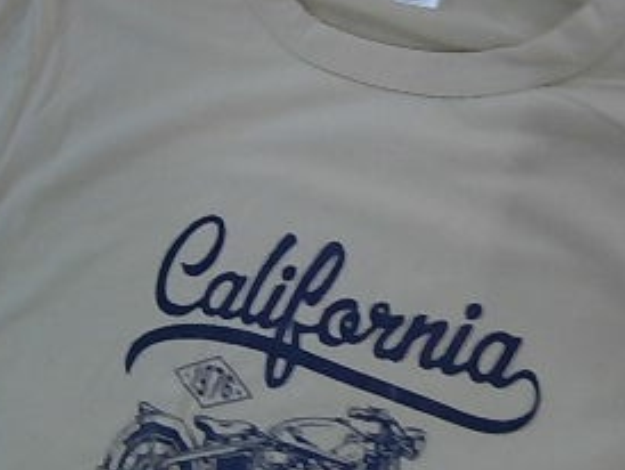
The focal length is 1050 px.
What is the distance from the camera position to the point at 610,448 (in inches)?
14.51

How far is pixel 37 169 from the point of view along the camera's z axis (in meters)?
0.510

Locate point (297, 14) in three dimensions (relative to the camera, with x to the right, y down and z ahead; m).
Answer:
(-0.006, -0.096, 0.456)

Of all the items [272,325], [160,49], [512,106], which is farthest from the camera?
[160,49]

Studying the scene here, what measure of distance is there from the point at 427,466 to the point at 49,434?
0.601 feet

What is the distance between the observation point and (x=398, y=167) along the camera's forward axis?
0.423m

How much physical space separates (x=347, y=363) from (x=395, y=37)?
135 mm

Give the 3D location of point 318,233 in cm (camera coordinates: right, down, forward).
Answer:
(0.2, -0.1, 43.4)

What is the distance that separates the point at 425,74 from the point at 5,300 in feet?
0.754

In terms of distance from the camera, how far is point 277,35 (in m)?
0.460

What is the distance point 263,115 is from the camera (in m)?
0.455

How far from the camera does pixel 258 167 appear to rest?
0.452m

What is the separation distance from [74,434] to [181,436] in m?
0.057

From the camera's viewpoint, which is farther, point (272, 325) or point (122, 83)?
point (122, 83)

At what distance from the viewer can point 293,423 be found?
426 millimetres

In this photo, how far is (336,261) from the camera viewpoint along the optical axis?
1.404ft

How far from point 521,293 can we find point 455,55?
0.325ft

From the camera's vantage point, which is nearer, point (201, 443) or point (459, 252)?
point (459, 252)

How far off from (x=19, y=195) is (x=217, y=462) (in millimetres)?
170

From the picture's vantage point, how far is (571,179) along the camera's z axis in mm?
390

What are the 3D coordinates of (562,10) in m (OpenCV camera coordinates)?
(0.095, -0.086, 0.402)

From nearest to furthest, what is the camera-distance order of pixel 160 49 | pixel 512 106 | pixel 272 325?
pixel 512 106
pixel 272 325
pixel 160 49
